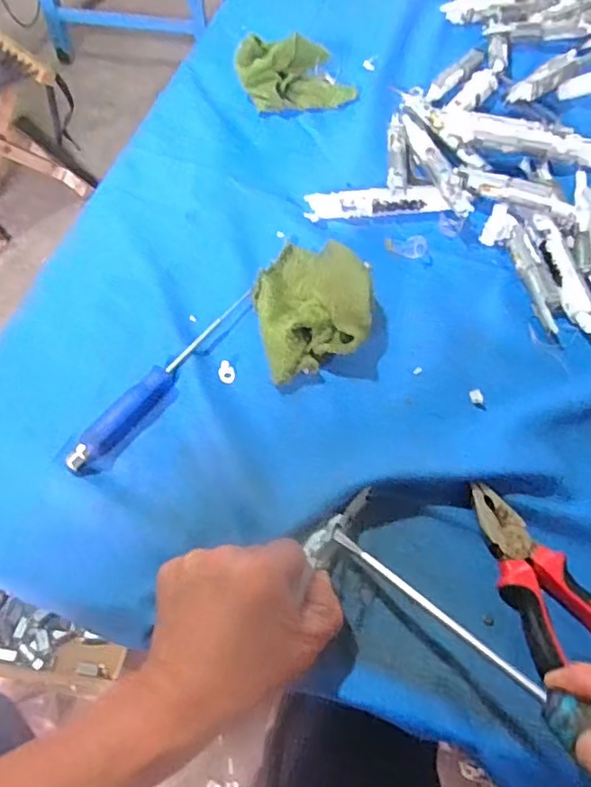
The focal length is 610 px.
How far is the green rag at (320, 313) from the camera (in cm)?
46.8
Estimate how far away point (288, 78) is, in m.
0.576
